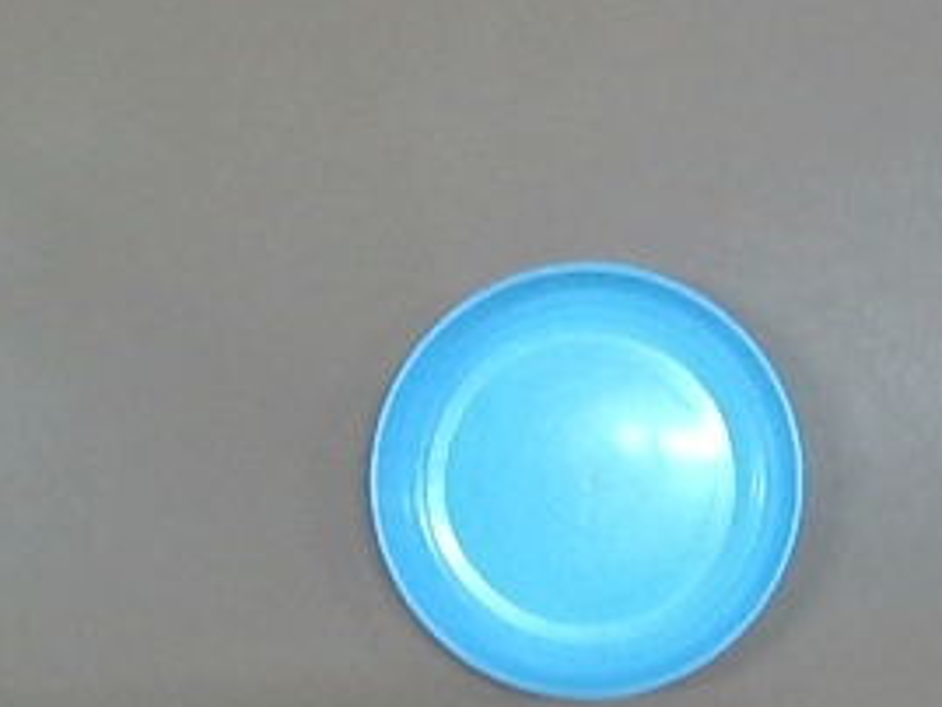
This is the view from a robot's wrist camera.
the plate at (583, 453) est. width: 19.6 cm
